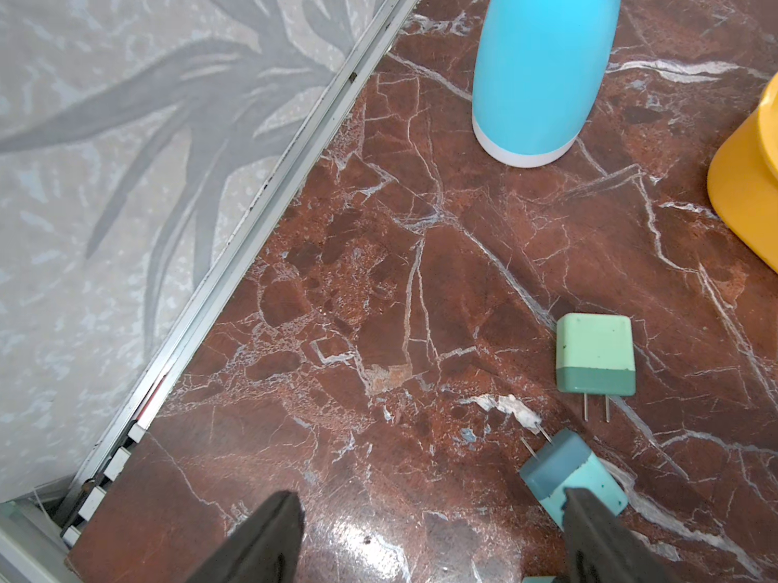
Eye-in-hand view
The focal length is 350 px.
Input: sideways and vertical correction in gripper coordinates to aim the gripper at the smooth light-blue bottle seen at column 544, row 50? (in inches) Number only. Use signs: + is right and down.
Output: [+2.4, -4.7]
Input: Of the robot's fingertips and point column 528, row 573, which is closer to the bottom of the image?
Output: point column 528, row 573
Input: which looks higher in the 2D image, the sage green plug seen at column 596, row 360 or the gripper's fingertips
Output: the sage green plug seen at column 596, row 360
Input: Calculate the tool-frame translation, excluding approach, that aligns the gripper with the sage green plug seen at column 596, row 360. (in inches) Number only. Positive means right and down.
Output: [+4.0, +1.3]
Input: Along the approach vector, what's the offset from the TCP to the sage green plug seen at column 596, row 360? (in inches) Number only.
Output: 4.4
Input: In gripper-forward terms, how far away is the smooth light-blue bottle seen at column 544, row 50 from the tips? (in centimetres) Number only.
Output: 15.9
